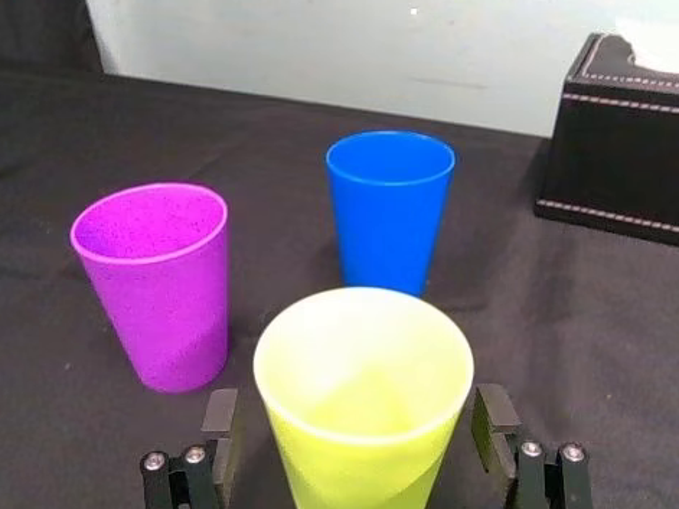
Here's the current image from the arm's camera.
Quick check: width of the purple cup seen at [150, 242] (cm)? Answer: Approx. 5.3 centimeters
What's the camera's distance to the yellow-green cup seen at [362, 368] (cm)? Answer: Approx. 19.1 centimeters
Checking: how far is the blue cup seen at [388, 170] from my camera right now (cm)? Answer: Approx. 31.6 centimeters
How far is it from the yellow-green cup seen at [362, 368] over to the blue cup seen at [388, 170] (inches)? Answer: Approx. 6.1 inches
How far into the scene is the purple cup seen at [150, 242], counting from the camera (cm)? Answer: Approx. 26.8 centimeters
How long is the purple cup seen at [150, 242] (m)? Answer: Approx. 0.093 meters
